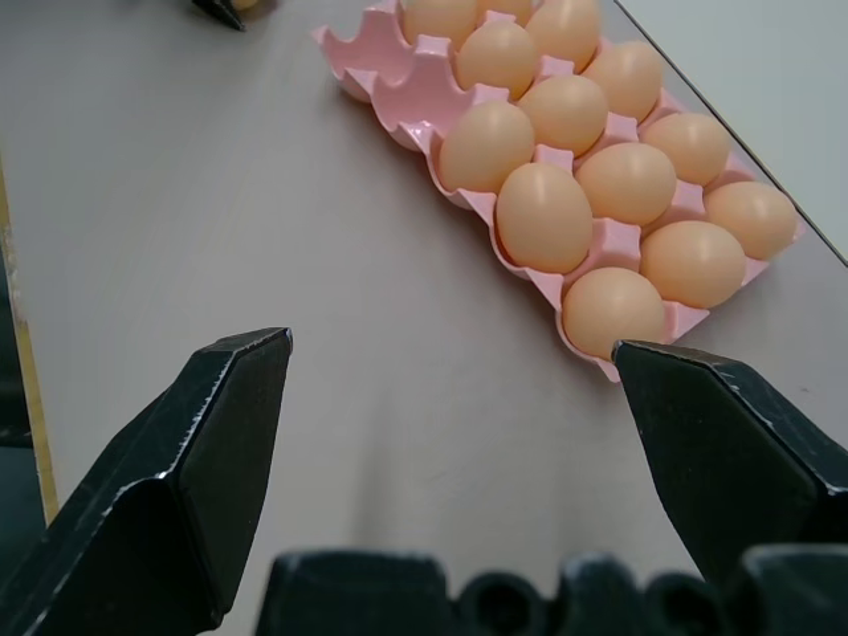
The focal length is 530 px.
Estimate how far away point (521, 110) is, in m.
0.234
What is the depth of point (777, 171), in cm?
29.5
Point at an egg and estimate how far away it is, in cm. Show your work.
Pixel: (611, 305)
Opposite edges: (563, 328), (659, 295)
Span in pixels = √((659 − 563)² + (328 − 295)²) = 102 px
Physical span ≈ 3.9 cm
Distance = focal length × physical span ÷ span in pixels = 530 × 3.9 ÷ 102 = 20.3 cm
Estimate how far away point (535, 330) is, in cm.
23.3
